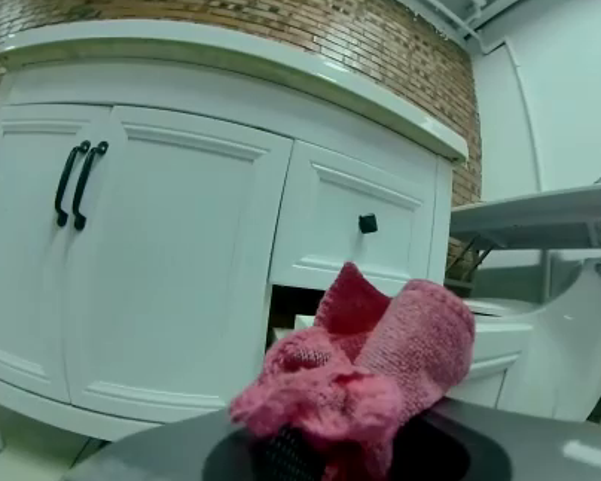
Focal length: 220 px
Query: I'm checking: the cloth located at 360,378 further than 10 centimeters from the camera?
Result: nope
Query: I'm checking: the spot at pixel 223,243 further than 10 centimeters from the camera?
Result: yep
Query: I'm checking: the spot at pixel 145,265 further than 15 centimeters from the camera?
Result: yep
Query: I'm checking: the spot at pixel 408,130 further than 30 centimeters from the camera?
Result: yep
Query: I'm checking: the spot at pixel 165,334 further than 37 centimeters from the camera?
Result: nope
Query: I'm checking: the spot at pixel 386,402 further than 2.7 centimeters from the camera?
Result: yep
